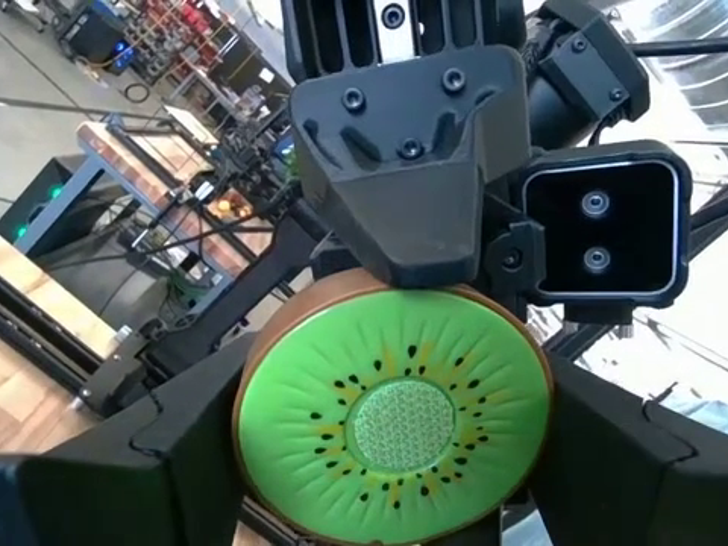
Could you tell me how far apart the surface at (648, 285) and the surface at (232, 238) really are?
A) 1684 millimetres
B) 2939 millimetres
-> A)
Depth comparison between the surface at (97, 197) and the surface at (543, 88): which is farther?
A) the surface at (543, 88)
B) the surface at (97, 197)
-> B)
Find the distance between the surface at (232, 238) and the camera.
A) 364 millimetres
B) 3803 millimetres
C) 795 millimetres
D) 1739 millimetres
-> D)
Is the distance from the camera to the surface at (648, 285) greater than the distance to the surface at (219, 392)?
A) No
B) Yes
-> B)
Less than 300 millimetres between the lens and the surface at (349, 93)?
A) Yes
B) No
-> A)
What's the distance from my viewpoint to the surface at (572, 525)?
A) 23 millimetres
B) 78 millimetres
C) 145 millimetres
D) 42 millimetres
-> B)
